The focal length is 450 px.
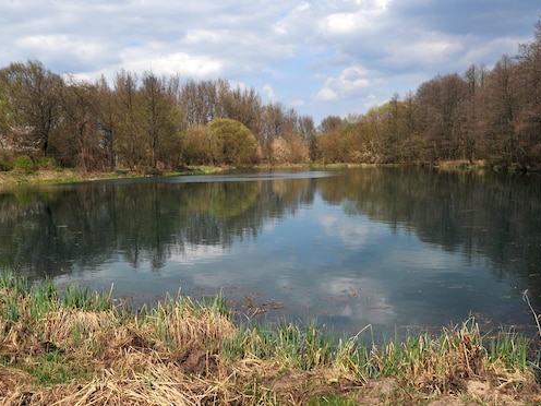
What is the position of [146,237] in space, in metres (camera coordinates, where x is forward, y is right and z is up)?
(14.12, -3.91, -1.08)

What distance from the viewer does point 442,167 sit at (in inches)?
2149

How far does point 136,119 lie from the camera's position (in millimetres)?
48967

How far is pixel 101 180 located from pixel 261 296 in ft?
121

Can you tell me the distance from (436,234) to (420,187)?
52.7ft

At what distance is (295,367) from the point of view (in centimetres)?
488

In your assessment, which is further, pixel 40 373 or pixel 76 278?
pixel 76 278

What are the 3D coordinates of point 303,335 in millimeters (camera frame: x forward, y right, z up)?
(6090, 441, -1775)

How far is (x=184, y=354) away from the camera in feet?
16.2

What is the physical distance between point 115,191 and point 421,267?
24.0m

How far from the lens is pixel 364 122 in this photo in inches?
2795

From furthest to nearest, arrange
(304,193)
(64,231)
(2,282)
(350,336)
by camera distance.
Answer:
(304,193) → (64,231) → (2,282) → (350,336)

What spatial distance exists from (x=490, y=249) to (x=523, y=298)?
3997mm

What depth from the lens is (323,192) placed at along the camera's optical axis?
27882 mm

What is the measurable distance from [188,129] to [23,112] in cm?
2418

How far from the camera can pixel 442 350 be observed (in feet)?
16.3

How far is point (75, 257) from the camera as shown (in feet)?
38.1

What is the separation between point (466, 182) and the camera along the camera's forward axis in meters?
31.5

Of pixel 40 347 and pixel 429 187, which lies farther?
pixel 429 187

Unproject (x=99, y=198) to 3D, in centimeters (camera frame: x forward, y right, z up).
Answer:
(2565, -984, 28)

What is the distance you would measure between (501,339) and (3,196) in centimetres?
2849

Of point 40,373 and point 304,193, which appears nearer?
point 40,373

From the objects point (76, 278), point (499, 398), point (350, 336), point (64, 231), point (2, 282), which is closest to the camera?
point (499, 398)
